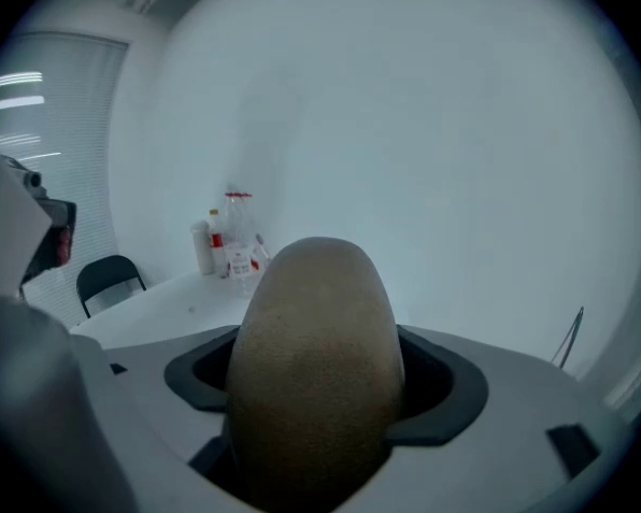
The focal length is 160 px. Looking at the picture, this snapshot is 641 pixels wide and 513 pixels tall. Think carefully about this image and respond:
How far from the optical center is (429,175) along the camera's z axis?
0.285 meters

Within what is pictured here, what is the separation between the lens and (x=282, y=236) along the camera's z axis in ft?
1.497

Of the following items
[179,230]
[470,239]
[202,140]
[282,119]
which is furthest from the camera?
[179,230]

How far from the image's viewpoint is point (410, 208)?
1.063ft

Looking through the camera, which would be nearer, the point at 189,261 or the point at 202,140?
the point at 202,140

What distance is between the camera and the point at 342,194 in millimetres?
365

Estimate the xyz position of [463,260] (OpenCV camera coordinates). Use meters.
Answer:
(0.342, 0.015, 0.316)

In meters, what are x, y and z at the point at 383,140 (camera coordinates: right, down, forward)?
(0.138, -0.252, 0.291)

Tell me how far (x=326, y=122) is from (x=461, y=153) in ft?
1.040

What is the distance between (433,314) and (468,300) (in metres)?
0.101

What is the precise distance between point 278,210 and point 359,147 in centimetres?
26.7

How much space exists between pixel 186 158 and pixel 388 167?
0.771m

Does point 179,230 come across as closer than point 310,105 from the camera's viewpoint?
No

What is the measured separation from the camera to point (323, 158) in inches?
13.75

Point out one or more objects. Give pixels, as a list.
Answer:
- glasses case [312,361]

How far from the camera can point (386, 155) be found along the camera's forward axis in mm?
301

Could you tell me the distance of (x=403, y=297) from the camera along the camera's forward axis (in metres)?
0.397

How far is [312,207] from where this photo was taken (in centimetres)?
40.1
